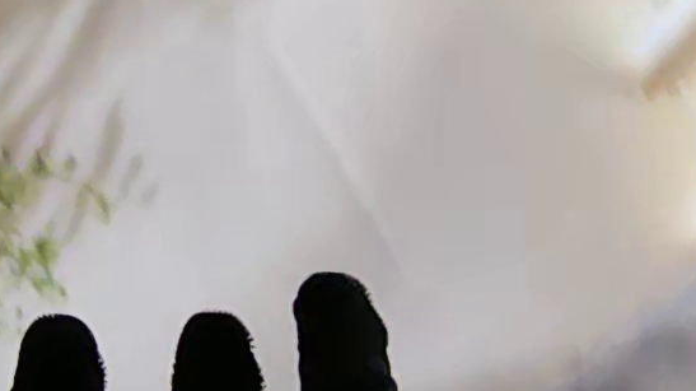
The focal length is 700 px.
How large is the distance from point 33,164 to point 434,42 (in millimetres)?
326

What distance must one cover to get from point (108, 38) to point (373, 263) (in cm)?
24.2

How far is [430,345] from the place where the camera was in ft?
1.765

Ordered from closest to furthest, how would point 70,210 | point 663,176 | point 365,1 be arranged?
point 70,210 < point 365,1 < point 663,176

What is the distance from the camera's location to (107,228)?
43.3cm

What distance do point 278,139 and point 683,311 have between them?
0.445 metres

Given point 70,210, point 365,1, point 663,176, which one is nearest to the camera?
point 70,210

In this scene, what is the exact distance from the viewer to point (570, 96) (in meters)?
0.644

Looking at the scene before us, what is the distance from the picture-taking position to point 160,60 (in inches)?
18.31

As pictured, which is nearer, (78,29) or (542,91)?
(78,29)

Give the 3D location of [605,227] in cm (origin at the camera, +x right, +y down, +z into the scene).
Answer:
(22.2, 2.9, 64.6)

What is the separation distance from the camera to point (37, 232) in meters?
0.413

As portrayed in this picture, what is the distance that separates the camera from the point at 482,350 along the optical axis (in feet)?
1.851

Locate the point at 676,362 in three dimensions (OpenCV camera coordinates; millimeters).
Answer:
(309, 160, 702)

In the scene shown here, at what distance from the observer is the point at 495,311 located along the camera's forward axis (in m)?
0.573

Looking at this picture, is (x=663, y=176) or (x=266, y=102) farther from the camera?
(x=663, y=176)

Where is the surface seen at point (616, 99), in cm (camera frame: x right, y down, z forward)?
(24.0, -8.6, 67.5)

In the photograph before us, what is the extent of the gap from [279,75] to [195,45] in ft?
0.211

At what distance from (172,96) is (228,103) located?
0.040 metres

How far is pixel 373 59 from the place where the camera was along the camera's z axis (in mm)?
546

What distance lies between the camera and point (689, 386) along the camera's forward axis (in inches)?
28.18

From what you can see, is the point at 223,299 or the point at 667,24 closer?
the point at 223,299

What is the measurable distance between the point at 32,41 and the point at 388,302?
0.998ft
